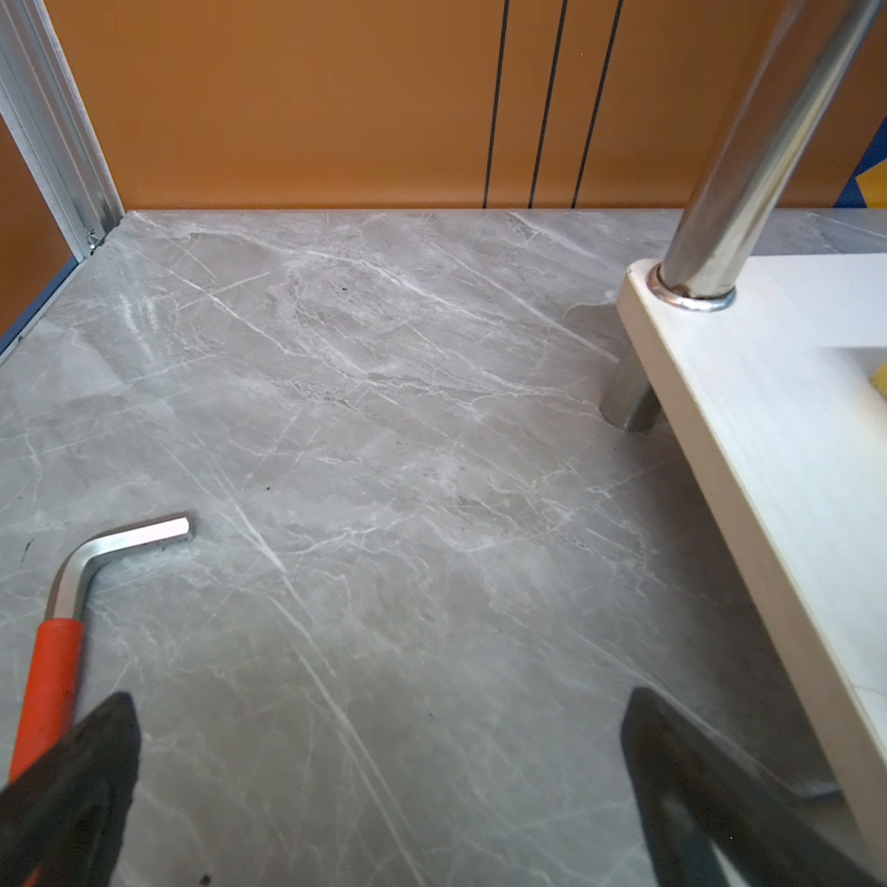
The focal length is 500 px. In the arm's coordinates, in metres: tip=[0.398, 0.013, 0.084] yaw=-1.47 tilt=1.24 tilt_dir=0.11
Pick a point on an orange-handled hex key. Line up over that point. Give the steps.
Orange-handled hex key: pixel (49, 673)
Spot straight below the gripper: (389, 797)
Gap right in the picture ≈ -0.110 m
Gap up in the picture ≈ 0.030 m
Picture right, in the arm's axes = (cos(yaw), sin(yaw)) = (cos(-1.47), sin(-1.47)) = (0.101, -0.995)
Picture up, in the arm's axes = (-sin(yaw), cos(yaw)) = (0.995, 0.101)
Move = gap right × picture right + gap up × picture up = -0.110 × (0.101, -0.995) + 0.030 × (0.995, 0.101) = (0.019, 0.112) m
Goal = tip + move = (0.398, 0.013) + (0.019, 0.112) = (0.417, 0.125) m
Distance to move = √(0.019² + 0.112²) = 0.114 m
Already lined up (within 0.02 m)? 0.114 ≥ 0.02, so no
